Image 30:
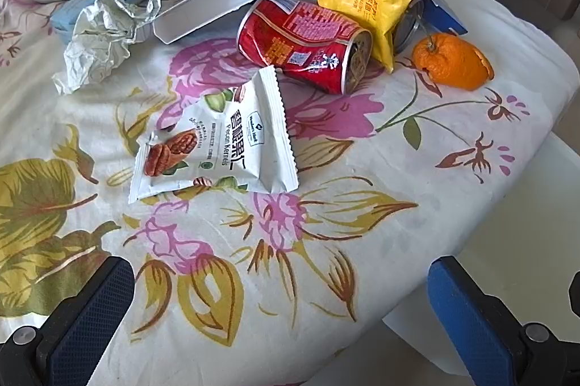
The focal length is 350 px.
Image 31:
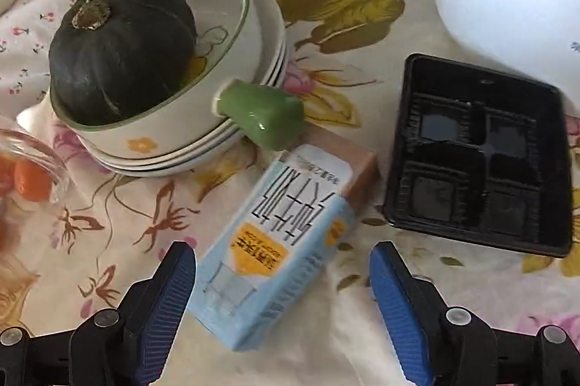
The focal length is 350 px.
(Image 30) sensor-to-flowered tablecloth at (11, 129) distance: 23.0cm
